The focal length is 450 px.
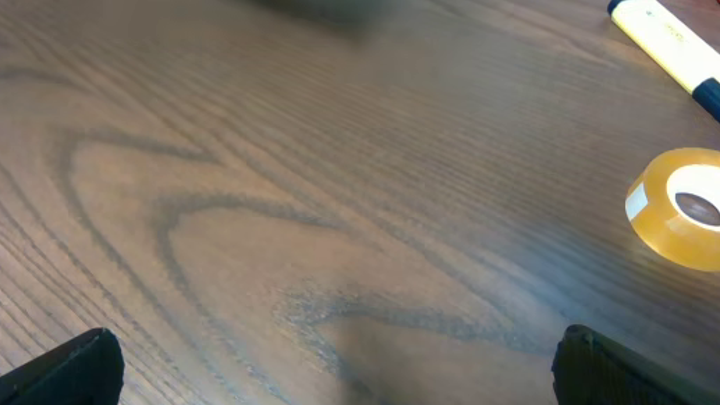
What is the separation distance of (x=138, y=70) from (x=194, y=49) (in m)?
0.041

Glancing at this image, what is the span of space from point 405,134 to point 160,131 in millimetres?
148

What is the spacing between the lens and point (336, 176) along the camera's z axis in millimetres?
244

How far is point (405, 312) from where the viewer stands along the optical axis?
0.661 ft

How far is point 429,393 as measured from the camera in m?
0.183

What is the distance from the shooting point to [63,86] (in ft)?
0.968

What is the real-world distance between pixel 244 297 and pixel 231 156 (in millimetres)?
86

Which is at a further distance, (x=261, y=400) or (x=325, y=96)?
(x=325, y=96)

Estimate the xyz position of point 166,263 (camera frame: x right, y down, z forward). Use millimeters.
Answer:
(-96, 31, 219)

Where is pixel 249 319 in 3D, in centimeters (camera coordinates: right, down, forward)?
(-5.0, 5.3, 20.2)

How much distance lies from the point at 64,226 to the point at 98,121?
0.252ft

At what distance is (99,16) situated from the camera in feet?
1.107

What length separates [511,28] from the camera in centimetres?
30.3

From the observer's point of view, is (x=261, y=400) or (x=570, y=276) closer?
(x=261, y=400)

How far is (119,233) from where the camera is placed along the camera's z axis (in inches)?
9.04

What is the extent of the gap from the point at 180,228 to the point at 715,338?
0.800 feet

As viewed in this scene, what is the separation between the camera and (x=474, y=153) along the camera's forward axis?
248mm

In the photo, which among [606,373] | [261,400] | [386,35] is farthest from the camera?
[386,35]

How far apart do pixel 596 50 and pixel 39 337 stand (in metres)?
0.347

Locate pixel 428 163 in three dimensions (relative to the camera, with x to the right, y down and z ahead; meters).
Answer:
(0.036, -0.021, 0.246)

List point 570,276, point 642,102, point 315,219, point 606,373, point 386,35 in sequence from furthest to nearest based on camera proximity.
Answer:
point 386,35 → point 642,102 → point 315,219 → point 570,276 → point 606,373

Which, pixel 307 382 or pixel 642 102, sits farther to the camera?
pixel 642 102

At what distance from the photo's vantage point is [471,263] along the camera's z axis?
0.699 feet
